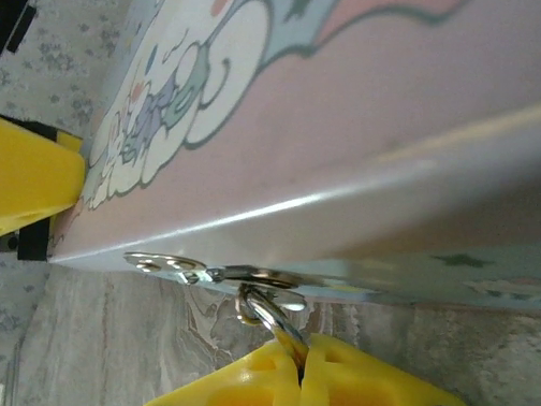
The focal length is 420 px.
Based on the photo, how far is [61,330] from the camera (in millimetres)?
440

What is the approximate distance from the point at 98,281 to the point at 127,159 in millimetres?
331

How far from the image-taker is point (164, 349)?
0.221 meters

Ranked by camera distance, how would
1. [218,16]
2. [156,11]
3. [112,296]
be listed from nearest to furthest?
1. [218,16]
2. [156,11]
3. [112,296]

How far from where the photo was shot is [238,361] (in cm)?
8.1

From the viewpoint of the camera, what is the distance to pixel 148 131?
76 millimetres

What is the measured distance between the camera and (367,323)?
11.6 centimetres

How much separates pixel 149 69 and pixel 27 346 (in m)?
0.611

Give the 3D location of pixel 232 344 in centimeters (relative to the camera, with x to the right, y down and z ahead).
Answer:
(-1.5, 5.7, 17.0)

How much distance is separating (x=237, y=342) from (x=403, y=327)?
8.0 centimetres

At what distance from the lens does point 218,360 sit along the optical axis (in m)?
0.175

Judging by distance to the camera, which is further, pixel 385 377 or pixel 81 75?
pixel 81 75

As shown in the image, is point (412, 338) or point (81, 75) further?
point (81, 75)

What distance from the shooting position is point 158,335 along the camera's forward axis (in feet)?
0.766

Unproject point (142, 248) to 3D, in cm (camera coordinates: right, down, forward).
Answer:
(-2.0, 0.7, 6.7)

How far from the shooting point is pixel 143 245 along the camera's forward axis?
64 mm

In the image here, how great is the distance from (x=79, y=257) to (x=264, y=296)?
45 millimetres
